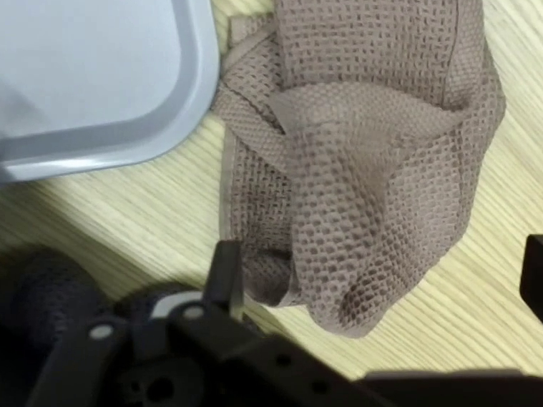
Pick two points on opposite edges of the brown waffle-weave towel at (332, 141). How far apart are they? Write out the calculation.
Physical size ≈ 13.8 cm
Opposite edges: (226, 141), (489, 141)
Size in the image = 489 − 226 = 263 px
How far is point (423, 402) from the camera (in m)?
0.087
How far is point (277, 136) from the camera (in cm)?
26.8
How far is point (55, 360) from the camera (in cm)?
9.6
